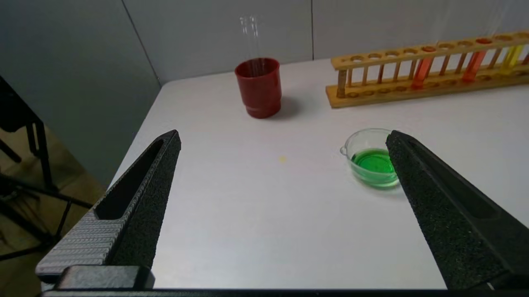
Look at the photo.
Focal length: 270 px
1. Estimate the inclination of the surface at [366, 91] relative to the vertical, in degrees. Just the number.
85
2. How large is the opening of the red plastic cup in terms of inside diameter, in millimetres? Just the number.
77
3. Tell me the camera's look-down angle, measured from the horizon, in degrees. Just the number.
43
